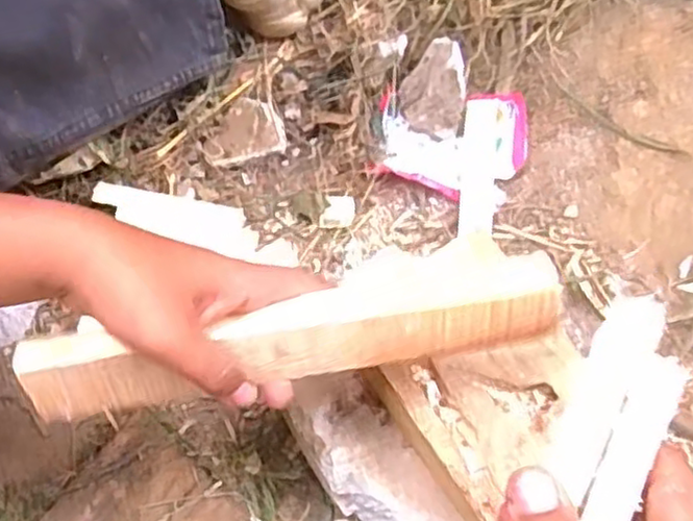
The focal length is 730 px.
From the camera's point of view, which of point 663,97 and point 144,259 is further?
point 663,97

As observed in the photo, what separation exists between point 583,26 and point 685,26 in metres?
0.09

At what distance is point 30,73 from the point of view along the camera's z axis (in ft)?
1.61

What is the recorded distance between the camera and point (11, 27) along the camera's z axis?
1.515ft

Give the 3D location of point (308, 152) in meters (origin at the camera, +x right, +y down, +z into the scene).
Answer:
(-0.035, -0.101, 0.676)

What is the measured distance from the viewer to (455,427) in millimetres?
479

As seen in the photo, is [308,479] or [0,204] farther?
[308,479]

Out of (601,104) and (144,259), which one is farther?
(601,104)

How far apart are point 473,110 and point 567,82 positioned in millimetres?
87

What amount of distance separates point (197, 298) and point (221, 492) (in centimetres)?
26.1

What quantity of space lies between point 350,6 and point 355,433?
39.0 cm

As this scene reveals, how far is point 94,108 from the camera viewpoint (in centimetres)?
54.7

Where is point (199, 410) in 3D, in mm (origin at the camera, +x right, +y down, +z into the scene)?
(-124, 126, 612)

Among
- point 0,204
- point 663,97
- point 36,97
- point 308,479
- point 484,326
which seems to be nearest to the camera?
point 0,204

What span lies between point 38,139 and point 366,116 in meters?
0.28

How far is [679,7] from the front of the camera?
0.68m

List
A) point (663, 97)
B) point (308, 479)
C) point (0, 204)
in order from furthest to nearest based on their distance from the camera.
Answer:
point (663, 97) > point (308, 479) > point (0, 204)

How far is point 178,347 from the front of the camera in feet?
1.17

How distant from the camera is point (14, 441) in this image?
0.59 m

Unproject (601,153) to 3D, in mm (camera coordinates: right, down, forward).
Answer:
(222, -94, 659)

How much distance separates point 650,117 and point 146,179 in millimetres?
446

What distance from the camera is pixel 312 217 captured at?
64.3cm

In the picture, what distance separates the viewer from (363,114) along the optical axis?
2.125ft
